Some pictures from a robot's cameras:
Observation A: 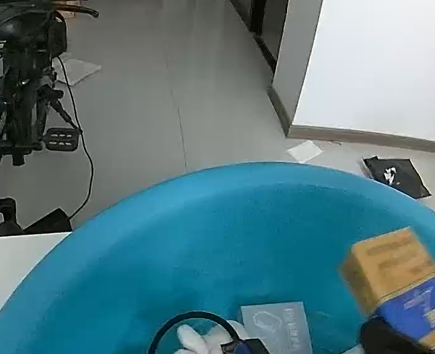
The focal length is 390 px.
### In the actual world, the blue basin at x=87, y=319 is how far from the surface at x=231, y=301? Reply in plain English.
The distance of the blue basin at x=87, y=319 from the surface at x=231, y=301 is about 11.0 cm.

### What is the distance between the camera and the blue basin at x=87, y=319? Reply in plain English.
Relative to the camera, the blue basin at x=87, y=319 sits at a depth of 17.5 cm.

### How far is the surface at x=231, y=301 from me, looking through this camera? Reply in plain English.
The distance between the lens and the surface at x=231, y=301 is 25.5 cm.

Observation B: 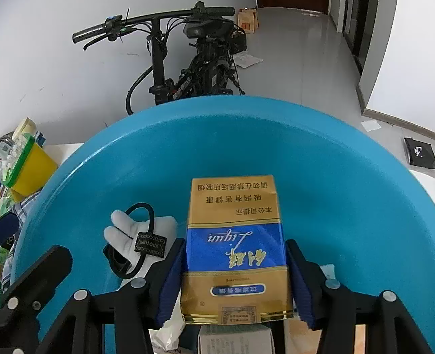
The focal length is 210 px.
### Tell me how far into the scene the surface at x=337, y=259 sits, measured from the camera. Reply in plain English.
Measured from the camera, the surface at x=337, y=259 is 13.4 cm away.

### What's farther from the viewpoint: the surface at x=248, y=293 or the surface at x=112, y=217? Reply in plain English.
Of the surface at x=248, y=293 and the surface at x=112, y=217, the more remote from the camera is the surface at x=112, y=217.

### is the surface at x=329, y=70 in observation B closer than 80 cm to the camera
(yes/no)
No

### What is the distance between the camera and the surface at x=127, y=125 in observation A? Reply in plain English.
By my estimate, the surface at x=127, y=125 in observation A is 154.3 cm from the camera.

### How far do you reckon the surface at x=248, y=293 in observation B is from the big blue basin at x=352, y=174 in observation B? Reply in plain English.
Measured point to point, the surface at x=248, y=293 in observation B and the big blue basin at x=352, y=174 in observation B are 9.3 cm apart.

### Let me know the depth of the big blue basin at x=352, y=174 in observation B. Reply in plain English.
The distance between the lens and the big blue basin at x=352, y=174 in observation B is 10.8 cm.

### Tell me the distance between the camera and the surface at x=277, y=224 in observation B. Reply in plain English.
From where the picture was taken, the surface at x=277, y=224 in observation B is about 11.1 cm away.

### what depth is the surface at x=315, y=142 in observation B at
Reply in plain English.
The surface at x=315, y=142 in observation B appears at a camera distance of 11.8 cm.

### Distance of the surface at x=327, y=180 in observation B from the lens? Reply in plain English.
The surface at x=327, y=180 in observation B lies at roughly 12.5 cm from the camera.

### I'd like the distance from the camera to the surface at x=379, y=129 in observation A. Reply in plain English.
The surface at x=379, y=129 in observation A appears at a camera distance of 168.6 cm.

